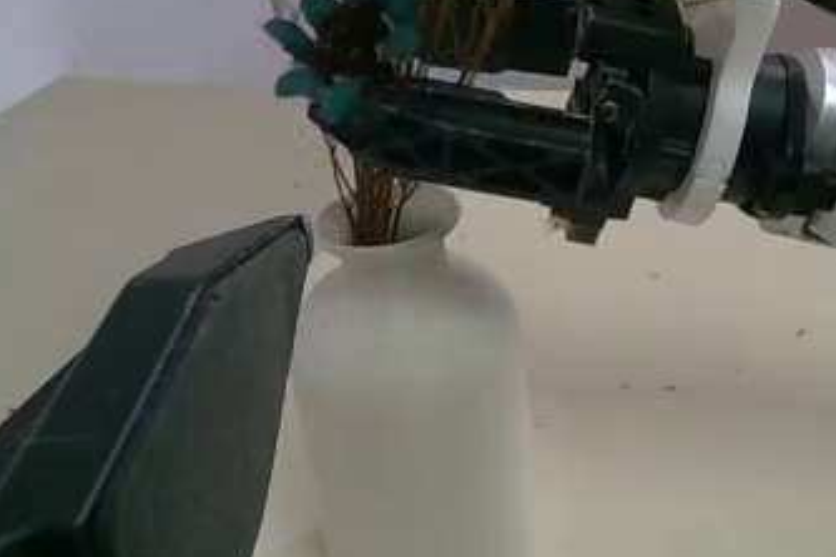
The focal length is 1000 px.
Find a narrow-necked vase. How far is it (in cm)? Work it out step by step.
Position in the image: (418, 420)
Opposite edges: (299, 428), (528, 394)
Span in pixels = sqrt((528 - 299)^2 + (428 - 394)^2) = 232 px
True span ≈ 7.2 cm
Distance from the camera = focal length * true span / span in pixels = 1000 * 7.2 / 232 = 31.0 cm
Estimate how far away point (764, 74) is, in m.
0.293
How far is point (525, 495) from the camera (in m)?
0.338
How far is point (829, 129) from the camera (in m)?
0.287
